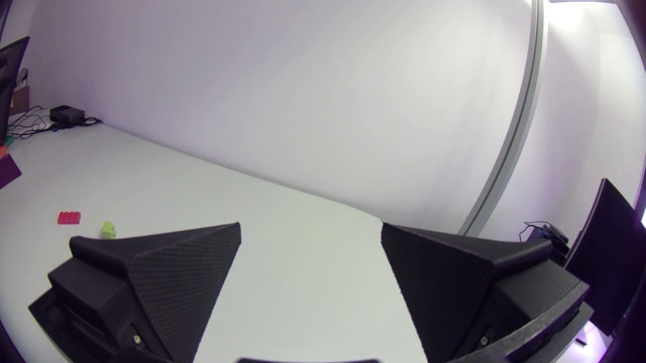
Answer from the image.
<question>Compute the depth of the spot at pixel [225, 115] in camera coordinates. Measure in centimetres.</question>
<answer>Approx. 72.3 centimetres.</answer>
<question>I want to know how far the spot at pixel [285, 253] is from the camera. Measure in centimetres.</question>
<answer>Approx. 48.7 centimetres.</answer>
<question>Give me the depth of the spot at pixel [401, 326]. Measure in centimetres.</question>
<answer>Approx. 36.2 centimetres.</answer>
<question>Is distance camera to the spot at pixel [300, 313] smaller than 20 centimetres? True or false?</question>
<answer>False.</answer>
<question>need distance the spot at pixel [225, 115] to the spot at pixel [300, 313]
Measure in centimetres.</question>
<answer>Approx. 63.7 centimetres.</answer>
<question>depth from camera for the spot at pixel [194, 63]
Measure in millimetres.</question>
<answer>Approx. 654 millimetres.</answer>
